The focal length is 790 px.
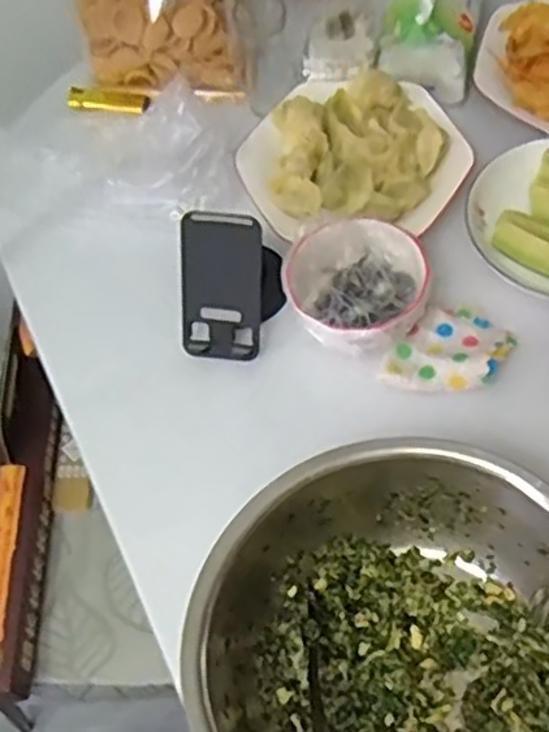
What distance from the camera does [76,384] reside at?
0.69 meters

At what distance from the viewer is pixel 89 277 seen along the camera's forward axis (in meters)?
0.73

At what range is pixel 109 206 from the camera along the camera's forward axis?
2.537ft

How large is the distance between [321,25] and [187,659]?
591 millimetres

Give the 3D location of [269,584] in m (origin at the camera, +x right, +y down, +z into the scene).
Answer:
(-0.003, 0.160, 0.562)

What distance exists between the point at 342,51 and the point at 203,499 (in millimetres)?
460

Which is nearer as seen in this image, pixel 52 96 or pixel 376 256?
pixel 376 256

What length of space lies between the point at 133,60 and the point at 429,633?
25.14 inches

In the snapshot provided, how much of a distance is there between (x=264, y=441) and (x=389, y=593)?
16.1 cm

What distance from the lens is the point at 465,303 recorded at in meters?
0.70

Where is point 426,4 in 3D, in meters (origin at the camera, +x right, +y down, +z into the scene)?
(0.149, -0.343, 0.799)

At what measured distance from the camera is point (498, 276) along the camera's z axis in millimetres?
692

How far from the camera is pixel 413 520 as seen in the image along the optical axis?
0.57 m

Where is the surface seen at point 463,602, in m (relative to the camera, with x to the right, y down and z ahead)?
(0.140, 0.175, 0.554)

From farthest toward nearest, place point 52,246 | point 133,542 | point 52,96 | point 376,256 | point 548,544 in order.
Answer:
point 52,96 > point 52,246 > point 376,256 > point 133,542 > point 548,544

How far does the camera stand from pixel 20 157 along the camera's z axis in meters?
0.84

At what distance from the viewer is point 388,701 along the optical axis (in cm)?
51.1

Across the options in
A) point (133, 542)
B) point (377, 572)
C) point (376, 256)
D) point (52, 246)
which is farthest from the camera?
point (52, 246)

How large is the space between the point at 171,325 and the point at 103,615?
1.282ft

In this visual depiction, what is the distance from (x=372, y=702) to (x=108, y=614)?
1.547 feet

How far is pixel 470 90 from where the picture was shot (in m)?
0.82

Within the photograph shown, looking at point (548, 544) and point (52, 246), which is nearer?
point (548, 544)
